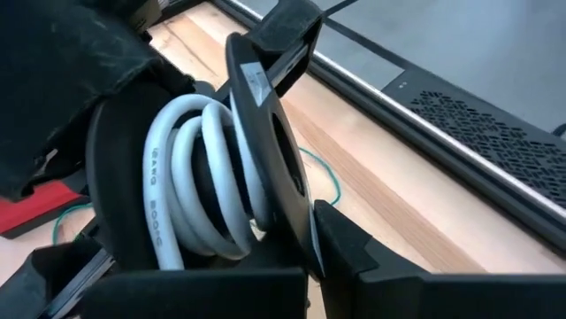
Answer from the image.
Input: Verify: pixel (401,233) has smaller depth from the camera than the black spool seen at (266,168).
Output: No.
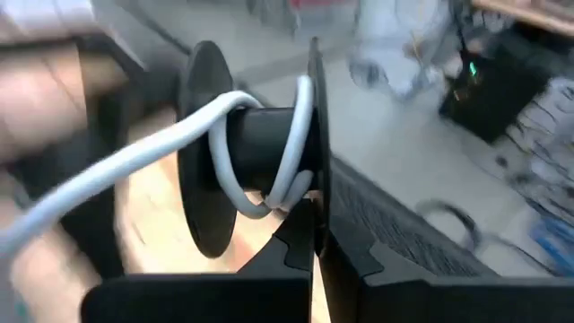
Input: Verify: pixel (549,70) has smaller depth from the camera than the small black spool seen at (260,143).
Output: No.
